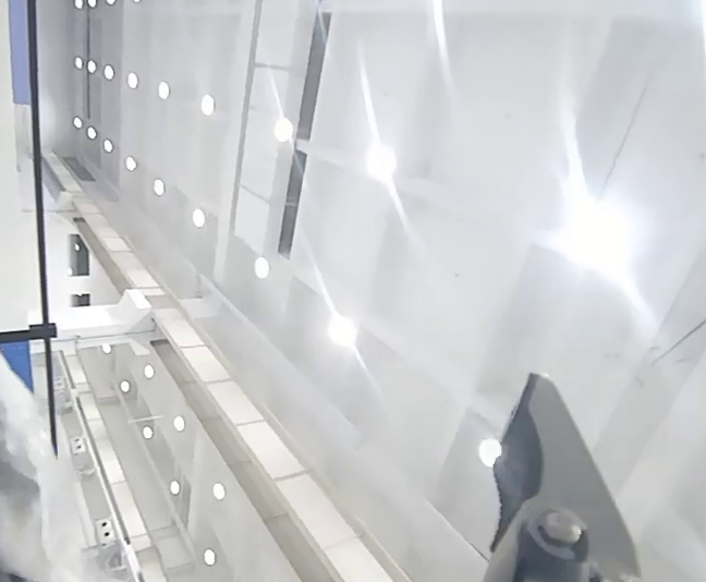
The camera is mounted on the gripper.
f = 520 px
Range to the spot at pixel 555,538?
about 8.2cm
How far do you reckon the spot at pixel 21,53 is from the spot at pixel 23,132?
about 33.2cm
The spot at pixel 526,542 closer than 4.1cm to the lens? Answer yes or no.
no
